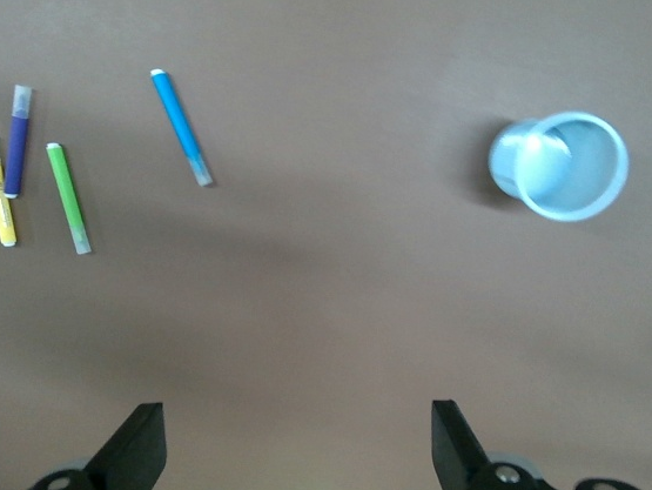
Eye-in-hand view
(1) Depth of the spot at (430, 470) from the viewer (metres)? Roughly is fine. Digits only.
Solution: 0.57
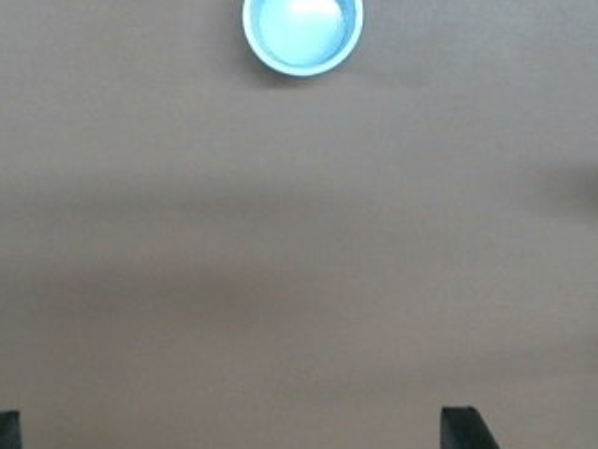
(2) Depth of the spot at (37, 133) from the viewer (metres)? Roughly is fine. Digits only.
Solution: 0.65
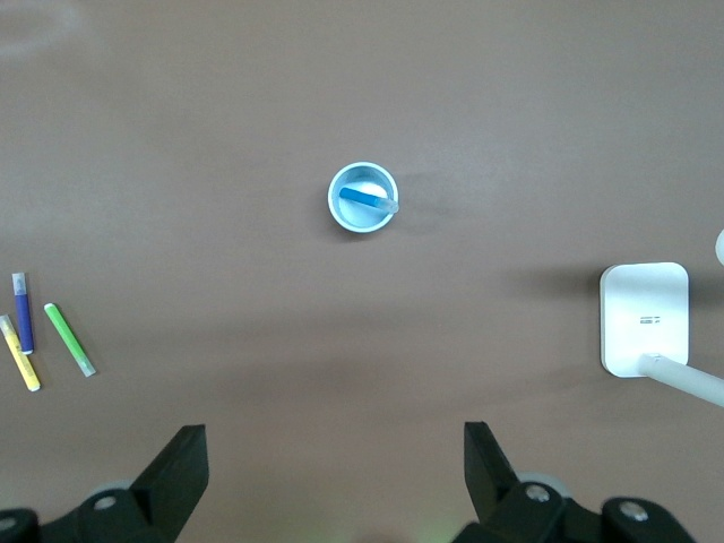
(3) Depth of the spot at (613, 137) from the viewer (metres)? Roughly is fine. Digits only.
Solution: 0.63
